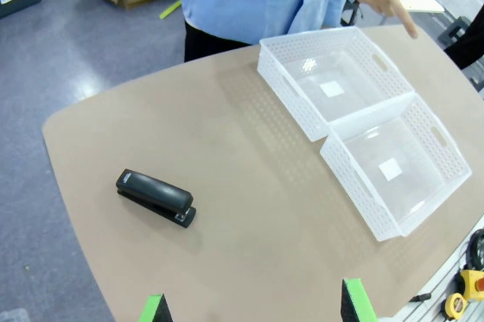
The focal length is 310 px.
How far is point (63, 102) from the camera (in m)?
1.549
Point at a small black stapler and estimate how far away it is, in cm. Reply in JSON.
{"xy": [156, 198], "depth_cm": 40.6}
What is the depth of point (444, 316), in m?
0.622
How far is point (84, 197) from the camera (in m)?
0.443
